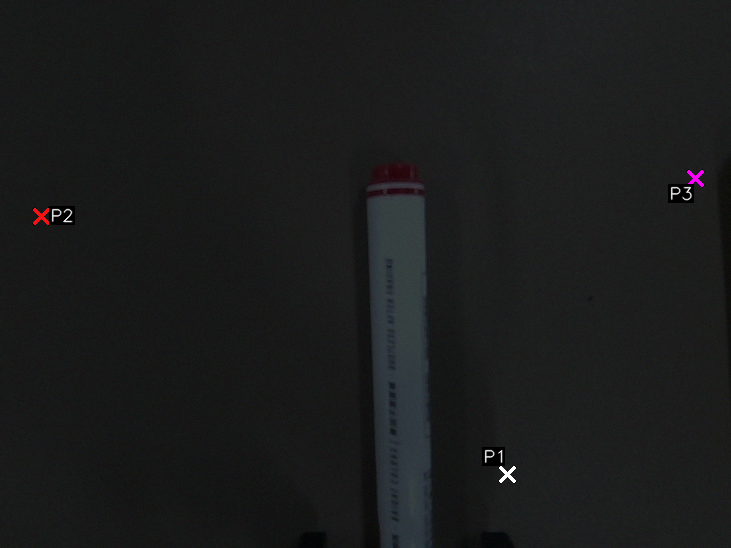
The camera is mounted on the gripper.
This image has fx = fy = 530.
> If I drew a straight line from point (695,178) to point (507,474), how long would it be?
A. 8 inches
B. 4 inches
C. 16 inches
B
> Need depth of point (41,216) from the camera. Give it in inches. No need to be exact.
6 inches
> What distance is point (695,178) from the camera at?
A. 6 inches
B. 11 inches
A
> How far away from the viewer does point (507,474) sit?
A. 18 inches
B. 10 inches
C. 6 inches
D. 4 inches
C
